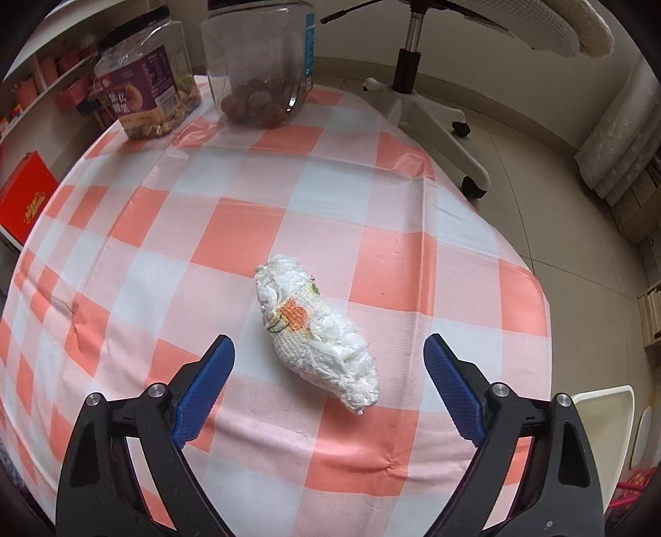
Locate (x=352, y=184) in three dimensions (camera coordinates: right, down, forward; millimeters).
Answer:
(17, -66, 189)

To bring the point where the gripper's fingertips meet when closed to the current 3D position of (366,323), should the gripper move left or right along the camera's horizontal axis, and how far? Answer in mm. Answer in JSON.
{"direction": "right", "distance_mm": 19}

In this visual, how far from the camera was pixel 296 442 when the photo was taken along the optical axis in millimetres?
112

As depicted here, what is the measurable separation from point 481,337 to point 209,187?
232 millimetres

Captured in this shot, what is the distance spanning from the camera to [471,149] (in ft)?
2.174

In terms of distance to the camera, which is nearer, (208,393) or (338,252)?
(208,393)

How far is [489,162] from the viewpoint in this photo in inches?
25.19

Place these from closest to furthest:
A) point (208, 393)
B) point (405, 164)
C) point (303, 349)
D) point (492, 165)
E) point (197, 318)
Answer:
point (208, 393)
point (303, 349)
point (197, 318)
point (405, 164)
point (492, 165)

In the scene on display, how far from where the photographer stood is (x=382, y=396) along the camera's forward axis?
0.124m

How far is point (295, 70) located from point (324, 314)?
22.8cm

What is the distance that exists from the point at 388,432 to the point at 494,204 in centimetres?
65.1

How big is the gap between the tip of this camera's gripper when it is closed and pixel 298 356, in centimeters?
2.3

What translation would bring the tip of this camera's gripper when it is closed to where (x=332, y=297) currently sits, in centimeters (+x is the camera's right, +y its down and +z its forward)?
(0.0, -2.0, 2.1)

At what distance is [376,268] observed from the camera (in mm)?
159

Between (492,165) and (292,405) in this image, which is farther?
(492,165)

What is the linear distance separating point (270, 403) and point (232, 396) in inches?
0.88

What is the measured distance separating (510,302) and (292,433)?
169 mm

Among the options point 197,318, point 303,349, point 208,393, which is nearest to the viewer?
point 208,393

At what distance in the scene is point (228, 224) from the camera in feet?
0.560

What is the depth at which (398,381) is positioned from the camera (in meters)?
0.128

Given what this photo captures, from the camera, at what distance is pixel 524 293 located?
0.513 ft

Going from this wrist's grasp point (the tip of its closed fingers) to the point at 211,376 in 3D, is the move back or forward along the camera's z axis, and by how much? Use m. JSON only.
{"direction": "back", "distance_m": 0.047}

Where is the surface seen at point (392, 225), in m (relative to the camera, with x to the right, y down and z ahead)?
(0.043, -0.031, 0.173)

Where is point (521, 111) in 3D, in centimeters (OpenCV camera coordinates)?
(85.2, -71.1, 72.5)

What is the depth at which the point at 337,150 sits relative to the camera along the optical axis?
207 mm

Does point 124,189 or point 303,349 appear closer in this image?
point 303,349

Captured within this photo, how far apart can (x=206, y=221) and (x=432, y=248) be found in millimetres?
163
